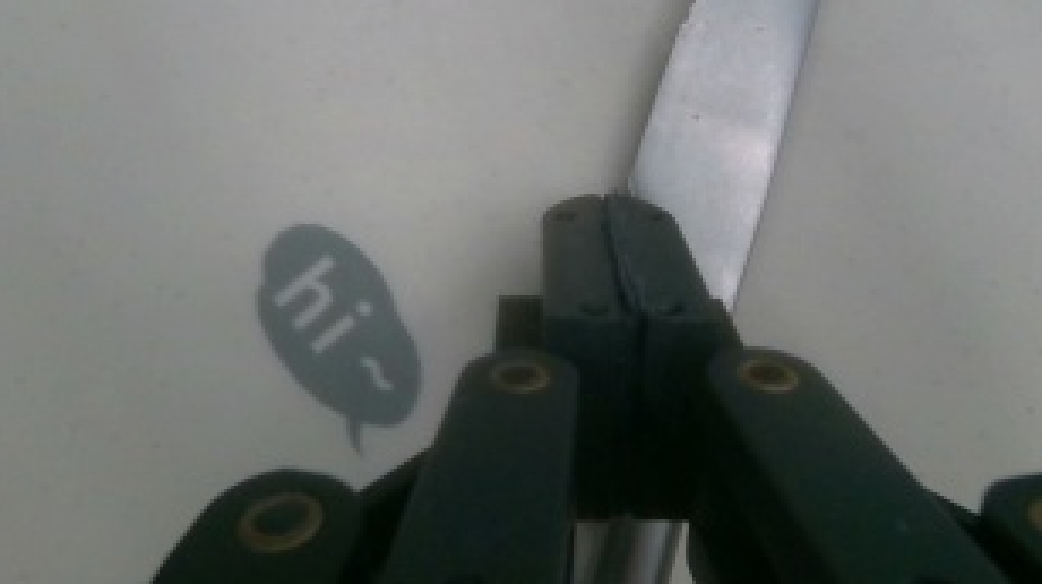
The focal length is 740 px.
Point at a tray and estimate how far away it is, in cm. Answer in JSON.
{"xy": [72, 52], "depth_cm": 11.2}
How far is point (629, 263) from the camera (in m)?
0.083
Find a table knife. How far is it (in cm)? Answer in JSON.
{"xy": [734, 86], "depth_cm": 10.2}
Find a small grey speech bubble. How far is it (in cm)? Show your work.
Location: (337, 327)
Edges: (279, 239), (399, 420)
Size in the image = sqrt((399 - 279)**2 + (420 - 239)**2) = 217 px
True size ~ 3.3 cm
Distance from the camera = focal length * true size / size in the image = 740 * 3.3 / 217 = 11.3 cm
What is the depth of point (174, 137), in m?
0.112
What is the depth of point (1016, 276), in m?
0.120
